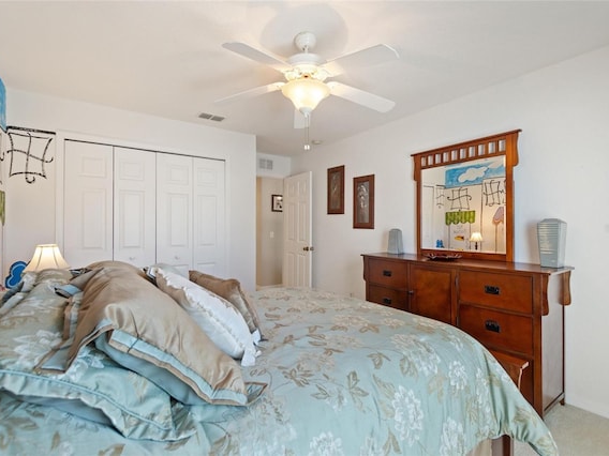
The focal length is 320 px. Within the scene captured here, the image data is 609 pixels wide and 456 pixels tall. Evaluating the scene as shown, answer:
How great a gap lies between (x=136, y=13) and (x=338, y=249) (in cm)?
331

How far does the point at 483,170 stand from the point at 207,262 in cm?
302

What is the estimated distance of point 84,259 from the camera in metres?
3.15

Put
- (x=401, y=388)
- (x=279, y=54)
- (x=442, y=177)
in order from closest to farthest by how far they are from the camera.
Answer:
(x=401, y=388), (x=279, y=54), (x=442, y=177)

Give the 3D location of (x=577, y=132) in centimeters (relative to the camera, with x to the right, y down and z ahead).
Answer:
(194, -68, 234)

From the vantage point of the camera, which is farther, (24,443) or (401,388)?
(401,388)

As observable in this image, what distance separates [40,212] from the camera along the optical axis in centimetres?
294

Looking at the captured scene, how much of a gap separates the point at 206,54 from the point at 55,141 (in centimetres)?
187

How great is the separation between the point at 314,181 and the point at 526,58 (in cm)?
292

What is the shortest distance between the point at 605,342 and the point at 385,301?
5.03 ft

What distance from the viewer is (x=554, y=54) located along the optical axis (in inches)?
89.6

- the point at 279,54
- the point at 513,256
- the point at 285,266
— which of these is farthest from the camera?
the point at 285,266

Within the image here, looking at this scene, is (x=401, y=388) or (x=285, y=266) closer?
(x=401, y=388)

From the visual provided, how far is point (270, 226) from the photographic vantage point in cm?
655

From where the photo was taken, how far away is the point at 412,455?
1.09m

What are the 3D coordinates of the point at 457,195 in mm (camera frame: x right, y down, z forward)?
(1412, -303, 3021)

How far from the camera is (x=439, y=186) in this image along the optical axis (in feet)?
10.4

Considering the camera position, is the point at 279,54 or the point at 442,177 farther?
the point at 442,177

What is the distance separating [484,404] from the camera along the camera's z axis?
1370 mm

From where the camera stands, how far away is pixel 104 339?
0.76m

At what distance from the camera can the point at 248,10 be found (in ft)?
5.84

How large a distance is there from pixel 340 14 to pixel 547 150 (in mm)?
1878

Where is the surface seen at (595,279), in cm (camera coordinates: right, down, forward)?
(199, 36, 224)
